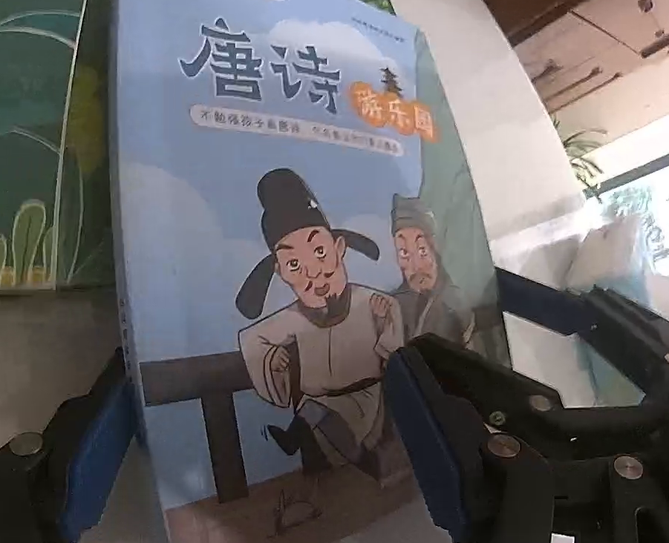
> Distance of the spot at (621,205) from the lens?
1.495 meters
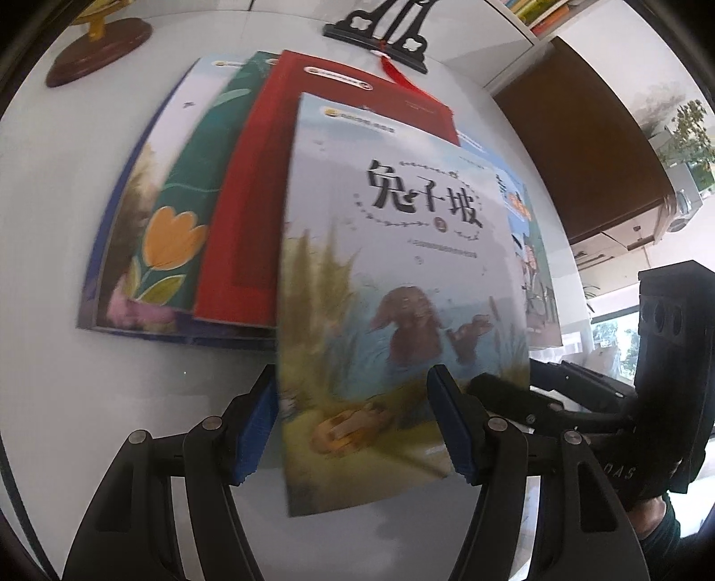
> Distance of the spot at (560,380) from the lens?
0.148 meters
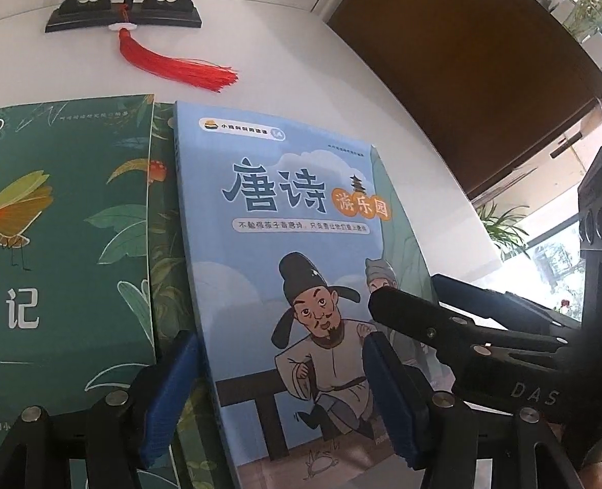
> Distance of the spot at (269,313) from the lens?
0.134 meters
